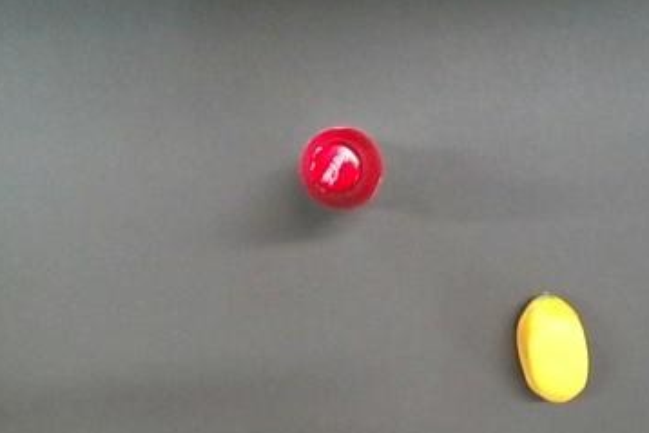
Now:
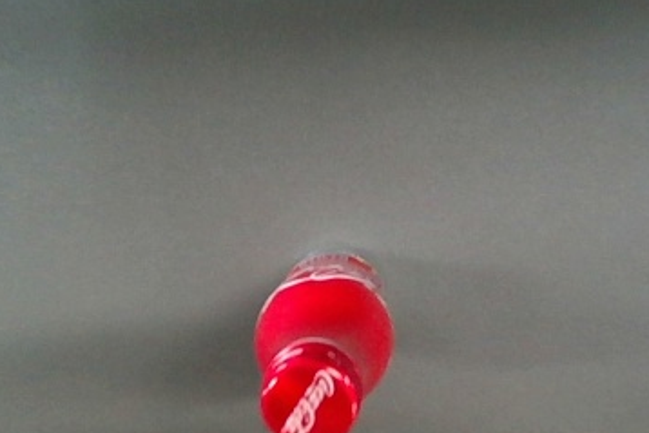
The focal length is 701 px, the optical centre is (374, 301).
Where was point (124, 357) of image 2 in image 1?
[205, 210]
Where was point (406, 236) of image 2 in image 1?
[395, 128]
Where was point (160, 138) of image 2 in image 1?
[232, 61]
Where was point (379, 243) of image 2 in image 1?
[377, 133]
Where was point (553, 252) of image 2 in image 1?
[494, 140]
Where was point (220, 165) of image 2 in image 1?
[271, 79]
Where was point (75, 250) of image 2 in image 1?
[174, 136]
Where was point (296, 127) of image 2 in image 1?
[322, 54]
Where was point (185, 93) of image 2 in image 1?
[249, 31]
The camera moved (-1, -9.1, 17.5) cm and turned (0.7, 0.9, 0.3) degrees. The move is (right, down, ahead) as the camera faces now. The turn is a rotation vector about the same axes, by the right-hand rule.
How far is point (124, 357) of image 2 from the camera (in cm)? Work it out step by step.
Match in image 1: (205, 210)
Lens distortion: small
Corrected for the turn = (205, 210) rotated by (-0.7, -0.9, -0.3) degrees = (193, 219)
Shift in y = 219 − 357 = -138 px
Pixels from centre = 219 − 301 = -82 px
Depth = (focal length × move down − pixels from centre × move ahead) / shift = (701 × (-9.1) − (-82) × 17.5) / (-138) = (-6379.1 − (-1435)) / (-138) = -4944.1 / (-138) = 35.8 cm
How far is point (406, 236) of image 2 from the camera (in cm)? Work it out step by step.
Match in image 1: (395, 128)
Lens distortion: small
Corrected for the turn = (395, 128) rotated by (-0.7, -0.9, -0.3) degrees = (383, 137)
Shift in y = 137 − 236 = -99 px
Pixels from centre = 137 − 301 = -164 px
Depth = (focal length × move down − pixels from centre × move ahead) / shift = (701 × (-9.1) − (-164) × 17.5) / (-99) = (-6379.1 − (-2870)) / (-99) = -3509.1 / (-99) = 35.4 cm
